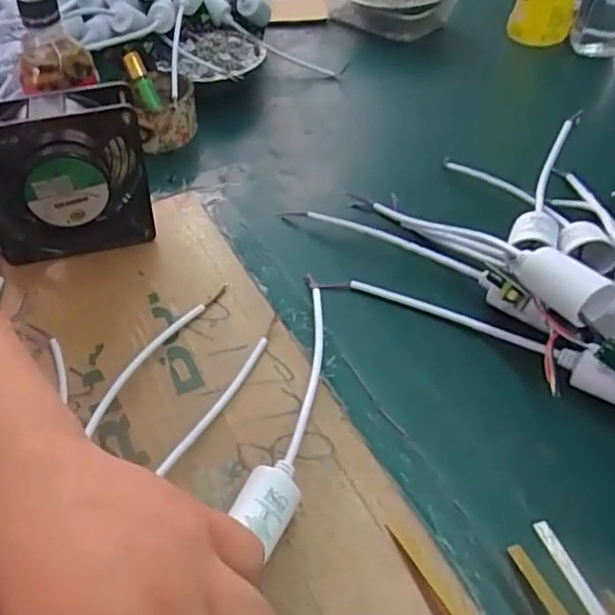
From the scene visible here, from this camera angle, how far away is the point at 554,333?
38.0 centimetres

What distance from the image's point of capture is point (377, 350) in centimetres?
40.0

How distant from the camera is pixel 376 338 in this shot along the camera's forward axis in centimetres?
40.7

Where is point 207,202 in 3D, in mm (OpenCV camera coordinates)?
(-90, -93, 500)

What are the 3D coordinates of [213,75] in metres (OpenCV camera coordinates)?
(-0.096, -0.233, 0.564)

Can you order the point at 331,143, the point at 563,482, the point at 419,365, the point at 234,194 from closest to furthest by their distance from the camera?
the point at 563,482 < the point at 419,365 < the point at 234,194 < the point at 331,143

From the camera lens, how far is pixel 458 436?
1.194ft

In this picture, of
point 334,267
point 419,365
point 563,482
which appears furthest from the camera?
point 334,267

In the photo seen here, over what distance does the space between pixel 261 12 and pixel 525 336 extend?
1.565ft

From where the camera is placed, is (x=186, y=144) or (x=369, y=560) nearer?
(x=369, y=560)

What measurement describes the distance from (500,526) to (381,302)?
0.519ft

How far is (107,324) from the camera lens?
42.9 centimetres

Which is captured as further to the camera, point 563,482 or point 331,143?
point 331,143

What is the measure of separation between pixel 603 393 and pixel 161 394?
0.257m

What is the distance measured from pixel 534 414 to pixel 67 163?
0.332m

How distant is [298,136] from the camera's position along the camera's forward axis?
1.935 feet

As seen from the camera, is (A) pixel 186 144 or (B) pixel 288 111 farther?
(B) pixel 288 111

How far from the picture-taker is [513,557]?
318 millimetres

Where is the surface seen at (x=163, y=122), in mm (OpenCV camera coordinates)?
(-134, -172, 515)

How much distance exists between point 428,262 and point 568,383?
11.7cm

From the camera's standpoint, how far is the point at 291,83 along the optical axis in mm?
639

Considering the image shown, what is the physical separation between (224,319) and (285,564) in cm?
16.6

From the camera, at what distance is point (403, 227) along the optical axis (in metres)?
0.467
